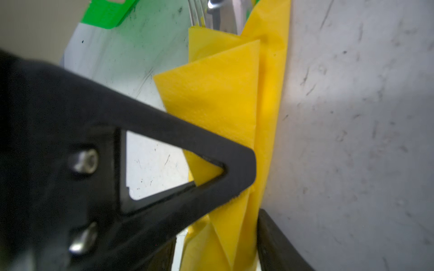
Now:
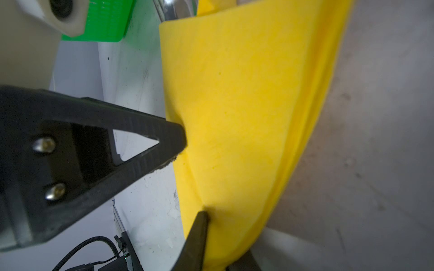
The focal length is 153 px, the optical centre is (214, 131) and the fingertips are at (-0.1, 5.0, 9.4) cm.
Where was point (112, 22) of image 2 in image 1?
[111, 8]
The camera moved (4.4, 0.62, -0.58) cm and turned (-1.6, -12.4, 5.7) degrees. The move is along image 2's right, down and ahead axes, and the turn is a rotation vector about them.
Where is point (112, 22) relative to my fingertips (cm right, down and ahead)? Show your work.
Same point in image 1: (111, 8)
Lens distortion: small
Corrected for the turn = (111, 8) rotated by (1.6, 12.4, -5.7) degrees = (142, 24)
Disparity in x = 142 - 112 = 30 px
Pixels from centre = 142 - 214 = -72 px
Depth = (focal length * move right - pixels from centre * move ahead) / disparity = (153 * 4.4 - (-72) * (-0.58)) / 30 = (673.2 - 41.76) / 30 = 631.44 / 30 = 21.0 cm
Right of the camera ~ -14.0 cm
Down from the camera ~ -14.0 cm
Offset = (right, down, depth) - fingertips = (-14.0, -14.0, 21.0) - (-0.1, 5.0, 9.4) = (-13.9, -19.0, 11.6) cm
Between the fingers? no
